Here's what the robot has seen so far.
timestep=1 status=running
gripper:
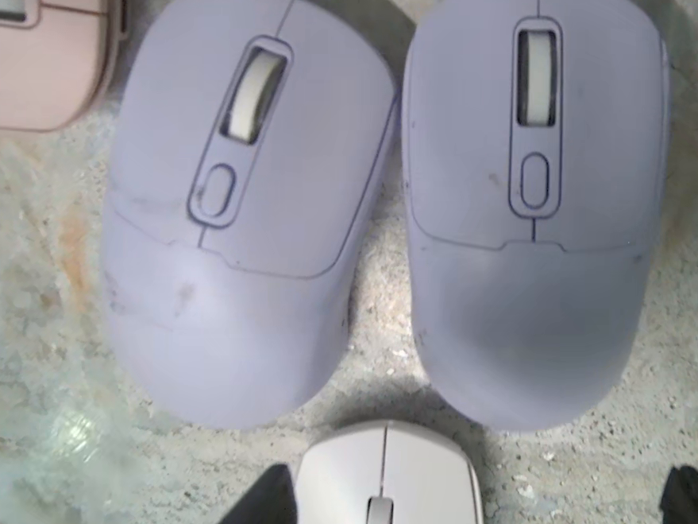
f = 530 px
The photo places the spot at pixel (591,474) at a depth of 16.1 centimetres.
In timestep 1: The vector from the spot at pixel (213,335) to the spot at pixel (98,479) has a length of 10.0 centimetres.
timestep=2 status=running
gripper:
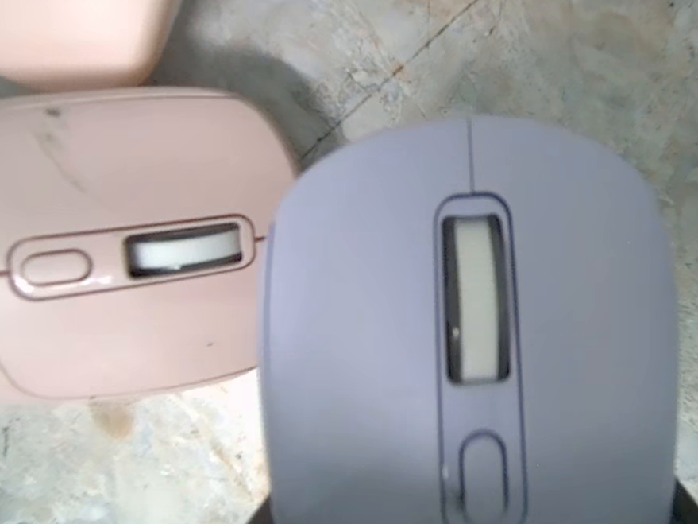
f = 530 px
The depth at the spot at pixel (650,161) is 12.2 centimetres.
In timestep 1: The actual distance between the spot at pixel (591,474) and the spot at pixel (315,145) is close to 12.6 centimetres.
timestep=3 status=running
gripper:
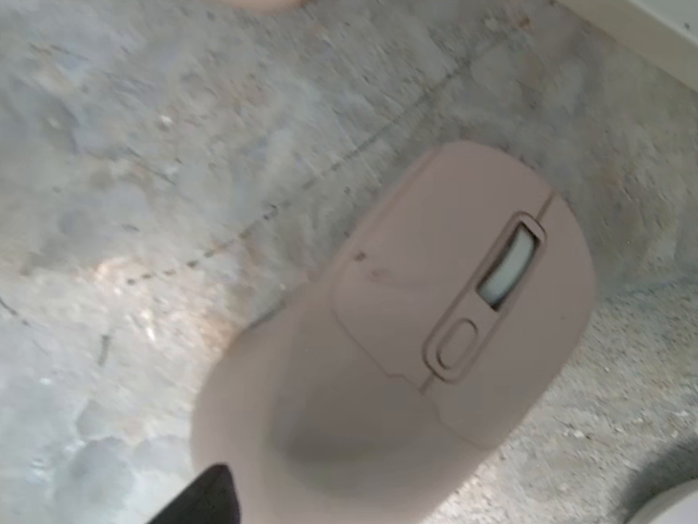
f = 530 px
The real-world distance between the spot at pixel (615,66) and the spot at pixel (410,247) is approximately 7.8 centimetres.
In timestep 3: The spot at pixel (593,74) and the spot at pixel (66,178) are 13.3 centimetres apart.
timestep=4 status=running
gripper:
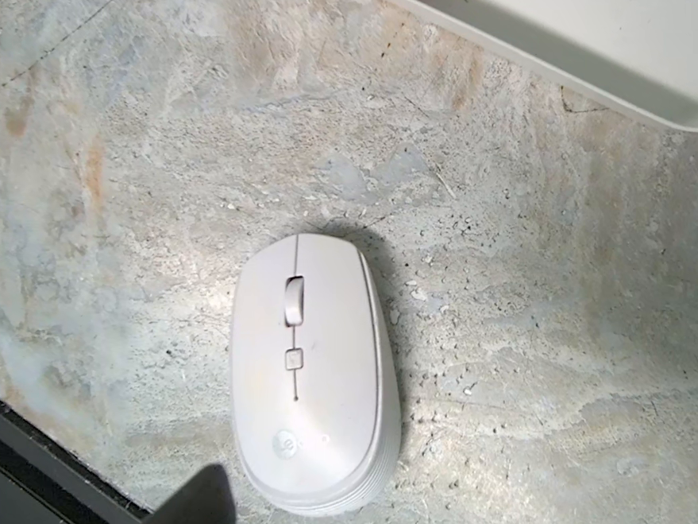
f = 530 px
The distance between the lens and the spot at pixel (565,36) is 19.7 centimetres.
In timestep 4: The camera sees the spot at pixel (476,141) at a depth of 21.0 centimetres.
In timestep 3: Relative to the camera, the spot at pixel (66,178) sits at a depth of 14.1 centimetres.
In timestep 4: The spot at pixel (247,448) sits 21.3 centimetres from the camera.
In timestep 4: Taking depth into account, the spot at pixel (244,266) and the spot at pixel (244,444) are 6.0 centimetres apart.
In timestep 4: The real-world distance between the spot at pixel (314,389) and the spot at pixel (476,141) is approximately 10.7 centimetres.
